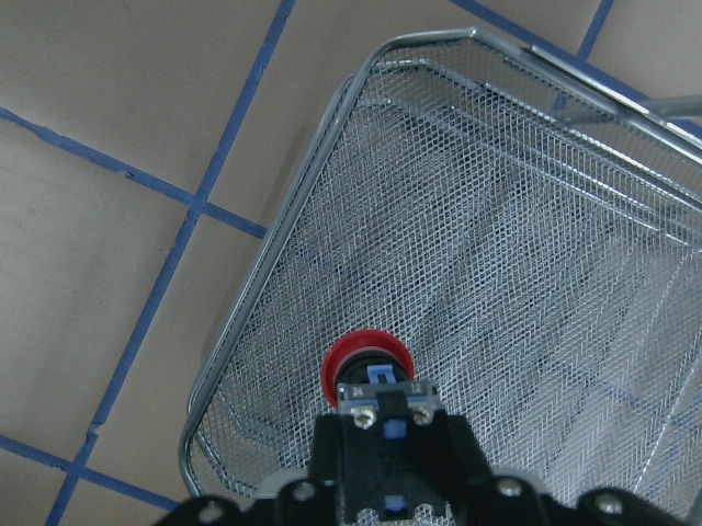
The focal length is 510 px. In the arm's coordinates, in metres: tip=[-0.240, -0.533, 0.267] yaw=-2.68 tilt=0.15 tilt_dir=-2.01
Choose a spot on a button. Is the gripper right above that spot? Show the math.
Button: at (364, 356)
Going straight down, the gripper lands at: (390, 446)
Gap right in the picture ≈ -0.002 m
Gap up in the picture ≈ 0.019 m
Picture right, in the arm's axes = (cos(yaw), sin(yaw)) = (cos(-2.68), sin(-2.68)) = (-0.895, -0.445)
Picture up, in the arm's axes = (-sin(yaw), cos(yaw)) = (0.445, -0.895)
Move = gap right × picture right + gap up × picture up = -0.002 × (-0.895, -0.445) + 0.019 × (0.445, -0.895) = (0.010, -0.016) m
New position = tip + move = (-0.240, -0.533) + (0.010, -0.016) = (-0.230, -0.549) m
Length of the move = √(0.010² + (-0.016)²) = 0.019 m
Lined up (within 0.02 m)? 0.019 < 0.02, so yes
